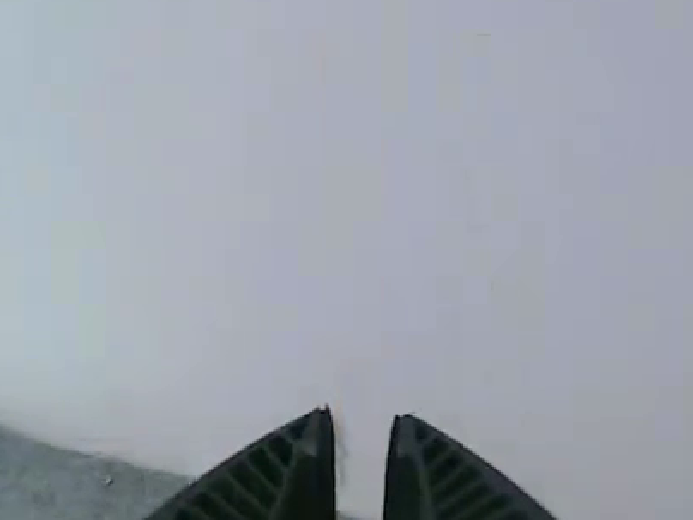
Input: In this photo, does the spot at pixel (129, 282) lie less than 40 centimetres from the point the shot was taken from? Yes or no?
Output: No
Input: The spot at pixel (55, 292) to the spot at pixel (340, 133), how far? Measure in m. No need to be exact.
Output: 0.29 metres
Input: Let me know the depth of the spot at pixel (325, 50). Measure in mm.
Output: 429 millimetres
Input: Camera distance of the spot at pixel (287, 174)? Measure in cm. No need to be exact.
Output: 47 centimetres
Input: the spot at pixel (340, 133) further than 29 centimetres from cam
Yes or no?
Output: Yes
